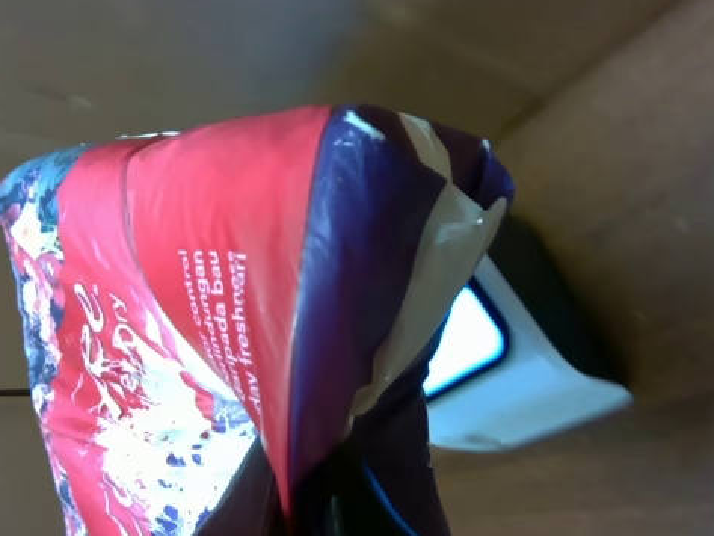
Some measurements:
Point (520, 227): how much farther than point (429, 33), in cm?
4.5 centimeters.

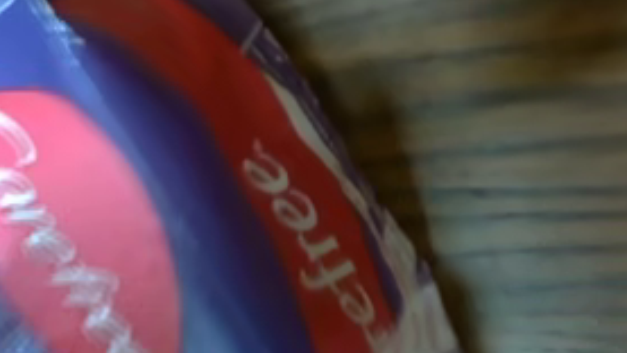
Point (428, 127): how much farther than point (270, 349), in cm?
3.9 centimeters.

